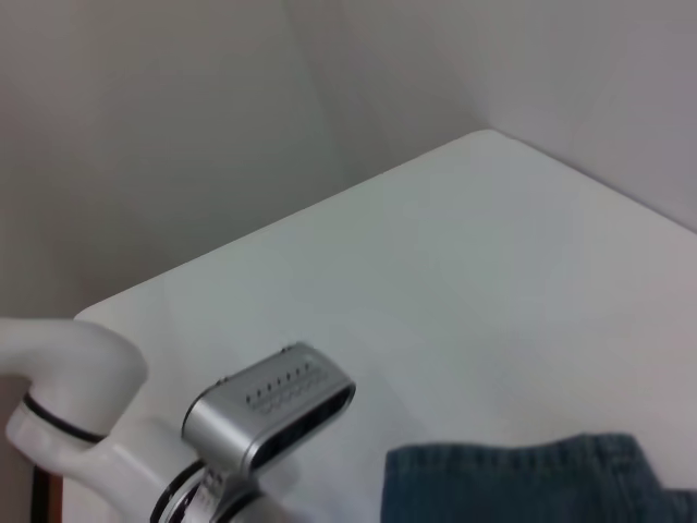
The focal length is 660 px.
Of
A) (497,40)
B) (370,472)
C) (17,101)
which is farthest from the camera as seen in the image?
(17,101)

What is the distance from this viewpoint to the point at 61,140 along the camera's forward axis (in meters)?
1.03

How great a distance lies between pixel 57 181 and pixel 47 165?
0.03m

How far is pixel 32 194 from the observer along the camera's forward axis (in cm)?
105.2

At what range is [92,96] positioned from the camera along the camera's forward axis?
40.08 inches

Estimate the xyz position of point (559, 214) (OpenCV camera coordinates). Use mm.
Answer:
(204, -49, 663)

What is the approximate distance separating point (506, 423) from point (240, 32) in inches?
32.18

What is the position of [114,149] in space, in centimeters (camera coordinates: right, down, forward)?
(-39.1, -18.4, 107.8)

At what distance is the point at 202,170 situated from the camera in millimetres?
1167

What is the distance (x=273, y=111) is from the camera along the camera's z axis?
1165mm

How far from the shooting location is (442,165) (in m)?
0.81

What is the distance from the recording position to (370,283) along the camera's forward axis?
67.2cm

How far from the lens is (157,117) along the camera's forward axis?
108.1 cm

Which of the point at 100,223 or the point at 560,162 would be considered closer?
the point at 560,162

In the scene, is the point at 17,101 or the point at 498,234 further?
the point at 17,101

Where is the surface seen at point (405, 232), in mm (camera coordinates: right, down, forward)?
(55, -34, 723)

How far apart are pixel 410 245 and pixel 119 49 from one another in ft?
1.96

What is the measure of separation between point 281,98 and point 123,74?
0.26 meters

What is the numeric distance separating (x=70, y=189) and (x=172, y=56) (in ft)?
0.89

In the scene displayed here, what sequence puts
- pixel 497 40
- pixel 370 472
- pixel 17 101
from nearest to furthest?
pixel 370 472, pixel 497 40, pixel 17 101

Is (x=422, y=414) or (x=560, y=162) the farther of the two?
(x=560, y=162)

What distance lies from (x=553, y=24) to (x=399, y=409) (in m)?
0.37

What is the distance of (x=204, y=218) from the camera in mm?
1222
